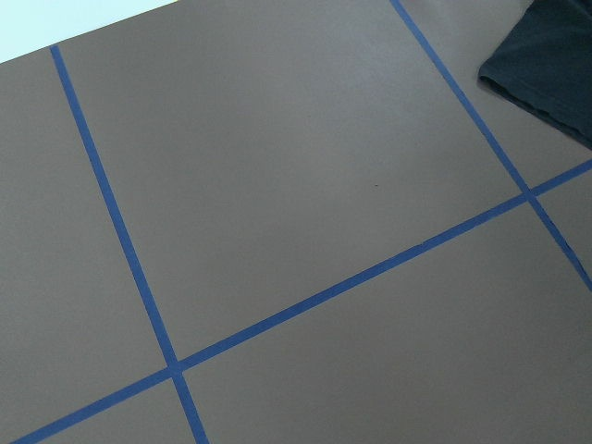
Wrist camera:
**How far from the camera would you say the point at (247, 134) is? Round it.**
Its depth is about 0.47 meters.

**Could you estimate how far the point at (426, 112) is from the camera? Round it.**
It's about 0.49 meters away.

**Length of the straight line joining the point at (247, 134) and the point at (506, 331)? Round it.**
Just about 0.33 meters.

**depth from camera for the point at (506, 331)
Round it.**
Looks like 0.42 meters.

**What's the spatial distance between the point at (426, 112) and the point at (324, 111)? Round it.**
About 0.12 meters.

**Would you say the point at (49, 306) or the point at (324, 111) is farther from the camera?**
The point at (324, 111) is further away.

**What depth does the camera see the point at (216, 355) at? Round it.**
That's 0.40 meters.

